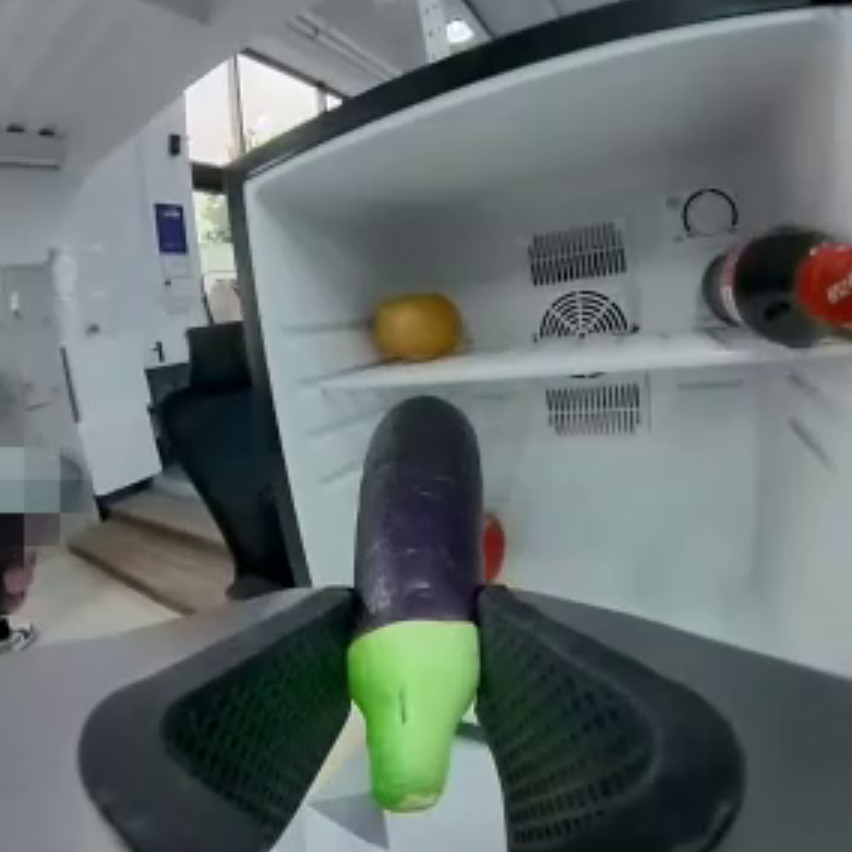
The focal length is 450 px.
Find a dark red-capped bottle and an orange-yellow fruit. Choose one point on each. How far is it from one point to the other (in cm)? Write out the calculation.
Dark red-capped bottle: pixel (790, 280), depth ≈ 16.1 cm
Orange-yellow fruit: pixel (421, 322), depth ≈ 37.3 cm
Gap across the image ≈ 15.7 cm
Depth gap = 37.3 − 16.1 = 21.2 cm
Total distance = √(gap across the image² + depth gap²) = √(15.7² + 21.2²) = 26.4 cm
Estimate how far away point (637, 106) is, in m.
0.236
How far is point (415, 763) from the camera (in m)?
0.079
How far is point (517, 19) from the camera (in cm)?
99.5
